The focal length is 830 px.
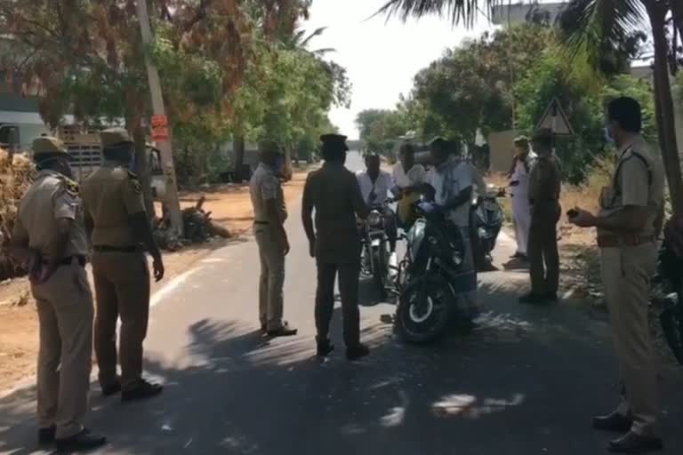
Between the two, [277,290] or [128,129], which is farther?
[128,129]

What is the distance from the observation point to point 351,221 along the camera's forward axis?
24.3 feet

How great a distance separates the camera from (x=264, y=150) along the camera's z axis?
26.8 feet

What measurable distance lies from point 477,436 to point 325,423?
104 centimetres

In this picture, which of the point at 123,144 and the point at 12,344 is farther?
the point at 12,344

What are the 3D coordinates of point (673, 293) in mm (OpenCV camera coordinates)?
(2440, 487, 6129)

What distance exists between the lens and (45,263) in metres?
5.32

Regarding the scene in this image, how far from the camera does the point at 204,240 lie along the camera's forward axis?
61.0 feet

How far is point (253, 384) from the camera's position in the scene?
6.74 m

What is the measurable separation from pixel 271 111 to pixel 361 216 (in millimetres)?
31557

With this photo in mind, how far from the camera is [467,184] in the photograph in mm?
8094

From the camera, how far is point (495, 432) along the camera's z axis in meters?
5.39

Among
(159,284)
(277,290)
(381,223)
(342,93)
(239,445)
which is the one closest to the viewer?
(239,445)

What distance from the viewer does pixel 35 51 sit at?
57.0ft

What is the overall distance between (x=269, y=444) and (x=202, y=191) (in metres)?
36.5

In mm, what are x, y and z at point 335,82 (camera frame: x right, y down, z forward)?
(-477, -11991, 68812)

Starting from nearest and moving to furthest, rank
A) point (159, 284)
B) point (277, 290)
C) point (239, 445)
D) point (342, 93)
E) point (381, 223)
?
point (239, 445)
point (277, 290)
point (381, 223)
point (159, 284)
point (342, 93)

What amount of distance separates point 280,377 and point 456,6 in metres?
4.95

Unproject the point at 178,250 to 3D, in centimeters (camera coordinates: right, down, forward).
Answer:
(-332, 46, 1698)

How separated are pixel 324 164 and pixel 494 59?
125 feet

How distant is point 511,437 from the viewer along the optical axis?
528 centimetres

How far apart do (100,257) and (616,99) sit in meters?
3.83

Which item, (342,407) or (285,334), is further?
(285,334)
